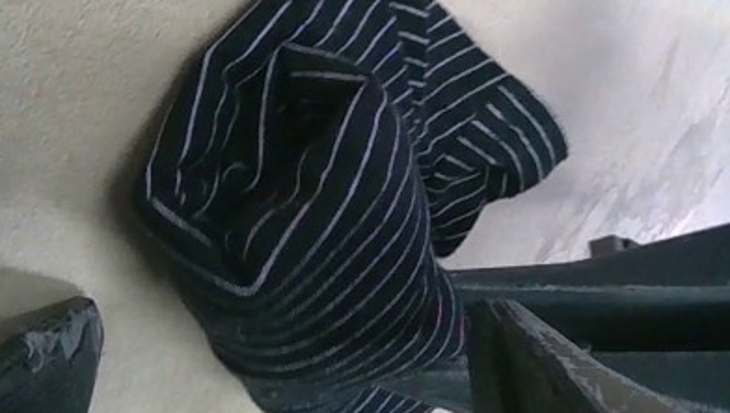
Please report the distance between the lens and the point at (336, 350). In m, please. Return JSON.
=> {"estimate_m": 0.151}
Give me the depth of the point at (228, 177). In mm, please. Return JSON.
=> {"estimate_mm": 150}
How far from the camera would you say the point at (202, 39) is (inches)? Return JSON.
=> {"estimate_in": 5.6}
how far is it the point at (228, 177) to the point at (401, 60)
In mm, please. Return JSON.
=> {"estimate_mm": 51}
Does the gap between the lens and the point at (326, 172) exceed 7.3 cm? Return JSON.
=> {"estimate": true}
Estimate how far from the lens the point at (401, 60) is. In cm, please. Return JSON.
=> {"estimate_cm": 17.7}
